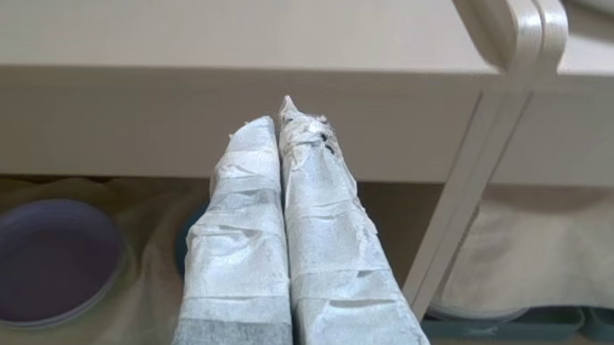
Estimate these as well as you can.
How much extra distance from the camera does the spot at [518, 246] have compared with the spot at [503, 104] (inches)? Approximately 10.4 inches.
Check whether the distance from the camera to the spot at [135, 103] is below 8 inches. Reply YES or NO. NO
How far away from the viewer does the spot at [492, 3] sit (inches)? Its depth is about 14.2 inches.
